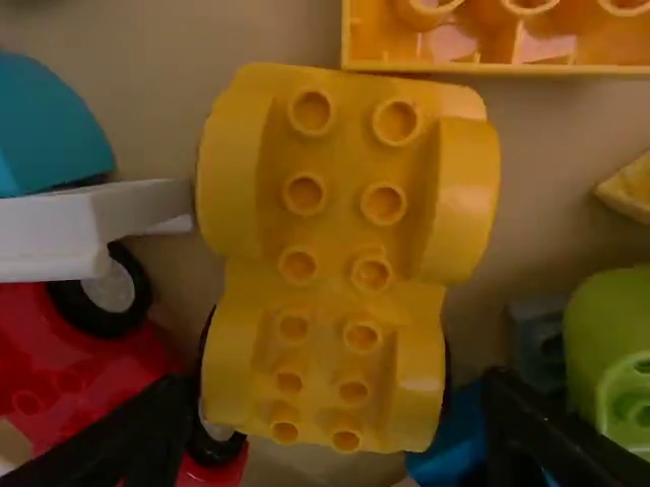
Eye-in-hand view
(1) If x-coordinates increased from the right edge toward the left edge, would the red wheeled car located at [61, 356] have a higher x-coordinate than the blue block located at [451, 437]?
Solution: yes
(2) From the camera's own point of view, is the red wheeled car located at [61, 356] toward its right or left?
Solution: left
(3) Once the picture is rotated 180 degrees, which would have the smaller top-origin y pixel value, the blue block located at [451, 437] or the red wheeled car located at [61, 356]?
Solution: the blue block
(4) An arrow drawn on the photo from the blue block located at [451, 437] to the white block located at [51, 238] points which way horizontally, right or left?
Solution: left
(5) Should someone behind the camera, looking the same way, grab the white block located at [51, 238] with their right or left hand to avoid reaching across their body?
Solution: left
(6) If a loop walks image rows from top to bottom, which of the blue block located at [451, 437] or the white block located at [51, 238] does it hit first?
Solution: the white block
